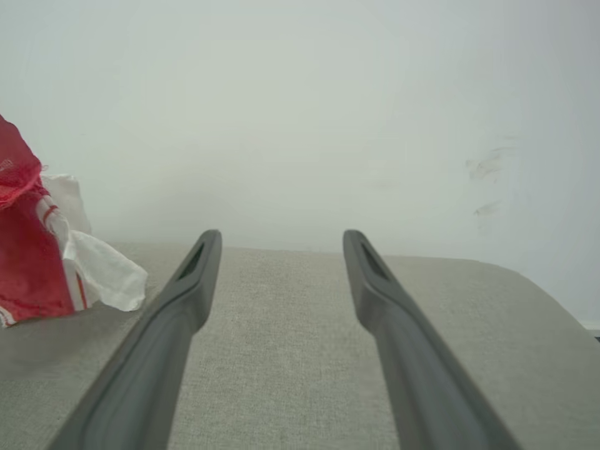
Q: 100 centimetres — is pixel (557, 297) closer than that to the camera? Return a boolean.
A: true
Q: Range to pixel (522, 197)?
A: 63.1 centimetres
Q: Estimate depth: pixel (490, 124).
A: 57.8 centimetres
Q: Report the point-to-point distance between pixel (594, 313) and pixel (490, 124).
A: 55.4 centimetres
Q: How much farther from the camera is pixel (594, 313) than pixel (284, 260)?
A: 26.8 centimetres
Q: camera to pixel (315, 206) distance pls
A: 65.3 centimetres
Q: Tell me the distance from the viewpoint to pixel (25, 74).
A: 56.0 centimetres
